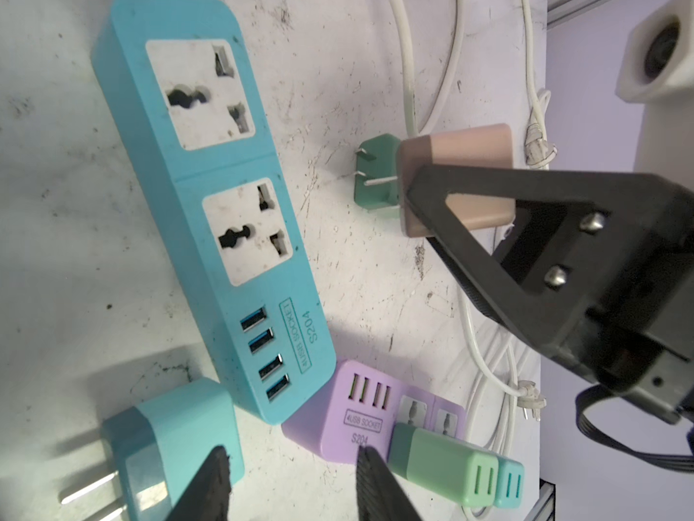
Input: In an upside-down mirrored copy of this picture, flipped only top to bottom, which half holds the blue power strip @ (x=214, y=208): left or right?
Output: left
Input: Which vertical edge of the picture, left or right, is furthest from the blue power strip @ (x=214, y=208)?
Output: right
